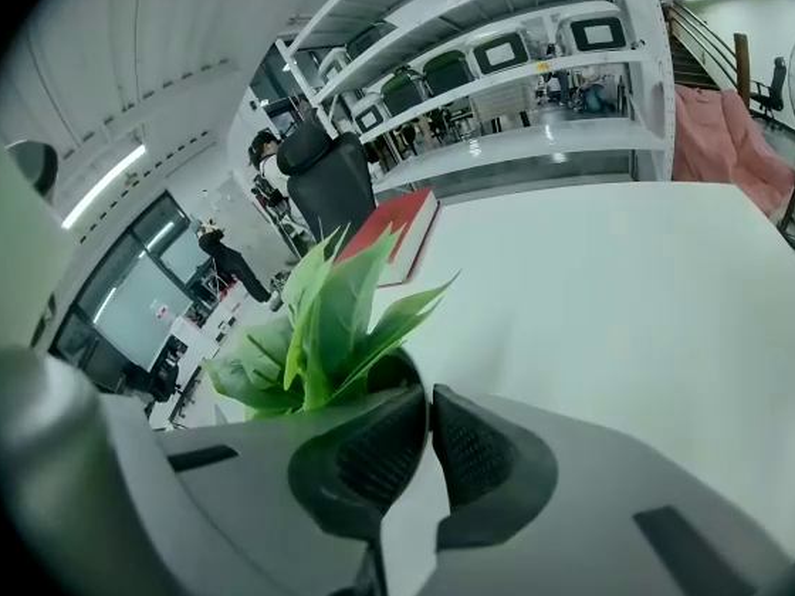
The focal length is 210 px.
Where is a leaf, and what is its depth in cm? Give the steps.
Location: (347, 295)
Endpoints: (321, 289), (371, 306)
Apparent size = sqrt((371 - 321)^2 + (306 - 289)^2) = 53 px
Actual size: about 3.0 cm
Distance = focal length * actual size / apparent size = 210 * 3.0 / 53 = 11.9 cm
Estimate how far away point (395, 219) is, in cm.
43.3
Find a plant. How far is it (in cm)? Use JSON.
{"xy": [308, 359], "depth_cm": 10.4}
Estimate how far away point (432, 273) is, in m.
0.337
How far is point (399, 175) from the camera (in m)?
1.565
